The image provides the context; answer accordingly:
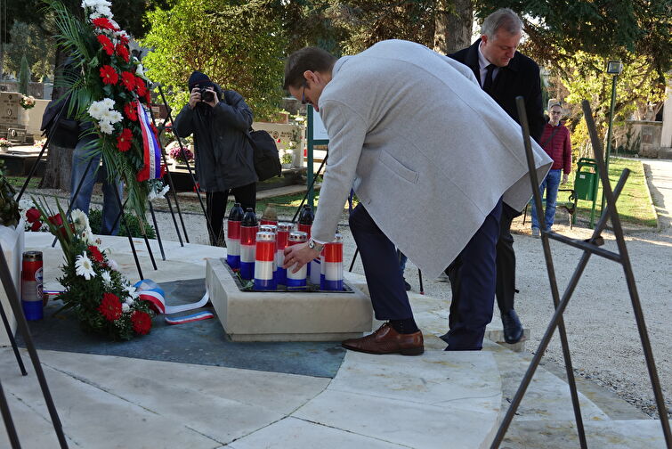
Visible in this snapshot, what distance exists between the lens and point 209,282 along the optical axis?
394 centimetres

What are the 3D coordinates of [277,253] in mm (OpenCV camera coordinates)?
(-282, 139, 3561)

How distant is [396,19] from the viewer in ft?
41.3

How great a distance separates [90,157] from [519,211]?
264 centimetres

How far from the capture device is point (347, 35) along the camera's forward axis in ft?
49.2

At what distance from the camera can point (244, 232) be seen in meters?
3.63

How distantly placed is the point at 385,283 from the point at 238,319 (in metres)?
0.68

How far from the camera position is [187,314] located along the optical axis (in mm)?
3803

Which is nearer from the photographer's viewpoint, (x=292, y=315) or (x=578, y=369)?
(x=292, y=315)

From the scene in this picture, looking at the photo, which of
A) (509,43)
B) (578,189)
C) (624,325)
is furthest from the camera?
(578,189)

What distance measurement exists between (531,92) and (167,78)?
1345 cm

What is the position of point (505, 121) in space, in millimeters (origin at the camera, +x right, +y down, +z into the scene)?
(707, -430, 3100)

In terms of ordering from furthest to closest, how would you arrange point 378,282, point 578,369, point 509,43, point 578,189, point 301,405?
point 578,189 > point 578,369 > point 509,43 > point 378,282 > point 301,405

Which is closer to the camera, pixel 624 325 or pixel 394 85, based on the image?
pixel 394 85

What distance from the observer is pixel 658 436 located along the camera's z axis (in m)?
3.00

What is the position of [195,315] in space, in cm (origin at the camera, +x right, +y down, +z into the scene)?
(-70, 46, 371)

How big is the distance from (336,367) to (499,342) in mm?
1632

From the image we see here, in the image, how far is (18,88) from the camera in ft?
114

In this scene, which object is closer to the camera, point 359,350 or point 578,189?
point 359,350

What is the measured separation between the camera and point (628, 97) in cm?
2066

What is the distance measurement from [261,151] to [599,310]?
3.34 metres

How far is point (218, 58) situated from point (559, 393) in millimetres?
14397

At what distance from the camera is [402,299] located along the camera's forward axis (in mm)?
3209
